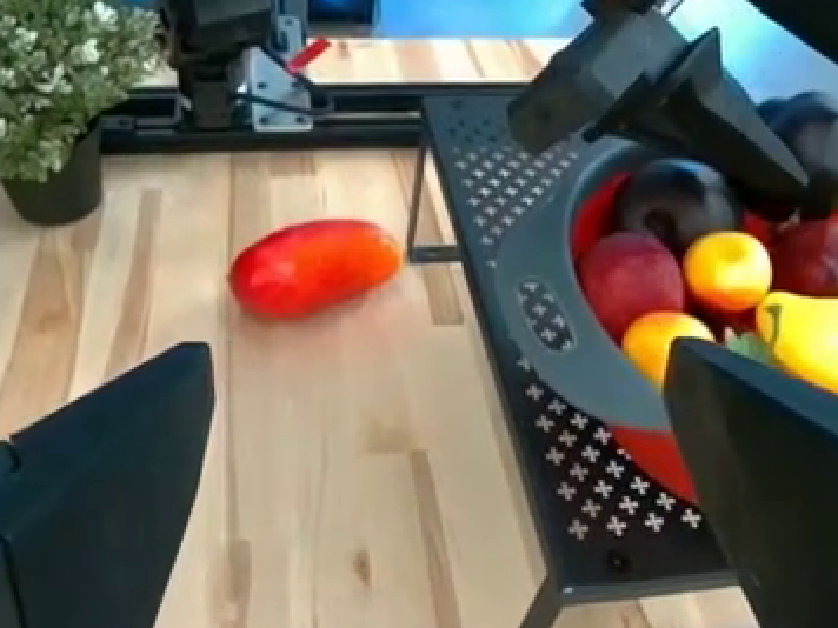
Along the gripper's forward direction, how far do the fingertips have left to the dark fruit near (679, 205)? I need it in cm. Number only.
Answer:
20
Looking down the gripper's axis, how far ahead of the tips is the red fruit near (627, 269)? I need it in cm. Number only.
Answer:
17
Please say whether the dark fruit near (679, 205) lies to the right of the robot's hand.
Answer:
Yes
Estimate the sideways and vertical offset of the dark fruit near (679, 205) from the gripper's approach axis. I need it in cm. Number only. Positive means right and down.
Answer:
[11, 4]
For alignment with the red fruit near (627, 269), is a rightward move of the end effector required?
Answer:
Yes
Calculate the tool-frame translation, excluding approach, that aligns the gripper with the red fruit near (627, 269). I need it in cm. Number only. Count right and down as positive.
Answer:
[8, 5]
